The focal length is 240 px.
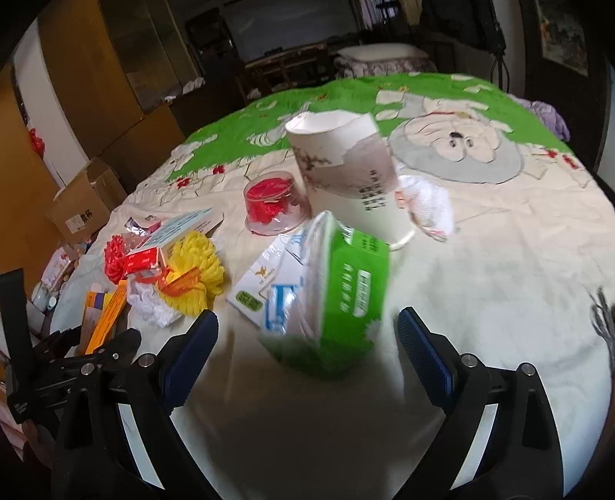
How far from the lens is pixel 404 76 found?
17.96 inches

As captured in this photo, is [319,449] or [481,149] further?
[481,149]

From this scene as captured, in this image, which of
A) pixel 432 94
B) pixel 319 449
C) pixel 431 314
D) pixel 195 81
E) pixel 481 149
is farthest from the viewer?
pixel 195 81

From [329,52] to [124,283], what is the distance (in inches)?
103.11

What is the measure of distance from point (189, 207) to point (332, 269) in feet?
0.79

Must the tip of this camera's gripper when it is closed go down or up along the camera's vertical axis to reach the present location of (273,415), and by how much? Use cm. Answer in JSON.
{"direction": "down", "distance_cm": 5.2}

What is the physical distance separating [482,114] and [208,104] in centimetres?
141.8

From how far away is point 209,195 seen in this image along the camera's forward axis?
270mm

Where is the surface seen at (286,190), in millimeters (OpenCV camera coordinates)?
(-16, -42, 176)

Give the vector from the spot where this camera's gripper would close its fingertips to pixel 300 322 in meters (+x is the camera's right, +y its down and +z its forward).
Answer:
(-0.005, -0.004, -0.034)

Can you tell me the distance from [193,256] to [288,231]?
0.260 feet

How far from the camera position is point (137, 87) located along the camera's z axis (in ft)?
2.08

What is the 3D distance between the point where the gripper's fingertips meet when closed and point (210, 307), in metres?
0.08

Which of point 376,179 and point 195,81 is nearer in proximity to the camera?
point 376,179

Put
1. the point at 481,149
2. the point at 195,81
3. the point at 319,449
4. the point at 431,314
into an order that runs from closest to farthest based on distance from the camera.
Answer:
the point at 319,449 < the point at 431,314 < the point at 481,149 < the point at 195,81

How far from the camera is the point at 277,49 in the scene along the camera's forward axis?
2.60 metres

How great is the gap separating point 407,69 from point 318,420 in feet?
6.72

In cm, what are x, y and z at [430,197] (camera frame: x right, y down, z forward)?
(8.3, -3.3, 14.4)

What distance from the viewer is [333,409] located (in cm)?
9.6

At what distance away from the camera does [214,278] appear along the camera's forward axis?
0.476ft

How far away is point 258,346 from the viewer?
12.9 centimetres

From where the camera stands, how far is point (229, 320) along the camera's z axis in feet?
0.48

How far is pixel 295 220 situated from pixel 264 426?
0.483ft

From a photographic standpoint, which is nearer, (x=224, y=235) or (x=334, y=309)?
(x=334, y=309)

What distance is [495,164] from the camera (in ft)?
0.58

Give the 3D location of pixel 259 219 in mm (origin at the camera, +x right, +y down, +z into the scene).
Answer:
(-39, -21, 182)

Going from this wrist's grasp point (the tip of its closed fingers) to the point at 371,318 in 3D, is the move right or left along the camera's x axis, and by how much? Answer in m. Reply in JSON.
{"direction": "right", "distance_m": 0.027}
